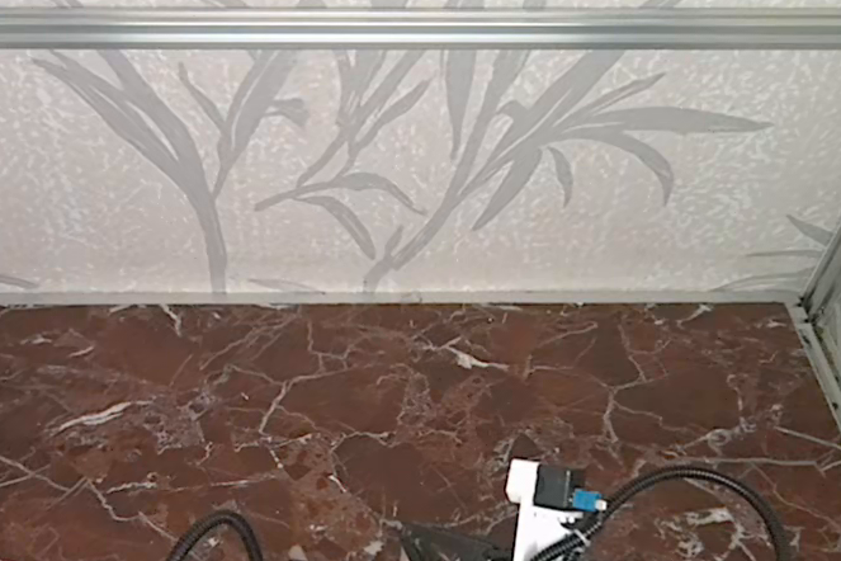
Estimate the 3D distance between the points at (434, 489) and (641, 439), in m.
0.259
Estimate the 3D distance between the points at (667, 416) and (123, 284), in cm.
72.3
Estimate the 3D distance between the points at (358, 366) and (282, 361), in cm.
9.7
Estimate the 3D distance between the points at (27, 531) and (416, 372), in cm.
49.4
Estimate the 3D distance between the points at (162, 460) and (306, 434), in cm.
16.9
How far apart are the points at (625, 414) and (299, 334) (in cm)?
41.7
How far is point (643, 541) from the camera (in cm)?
101.4
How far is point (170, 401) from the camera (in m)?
1.133
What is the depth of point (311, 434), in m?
1.101
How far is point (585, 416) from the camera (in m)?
1.120
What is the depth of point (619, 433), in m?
1.100
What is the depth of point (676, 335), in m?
1.210
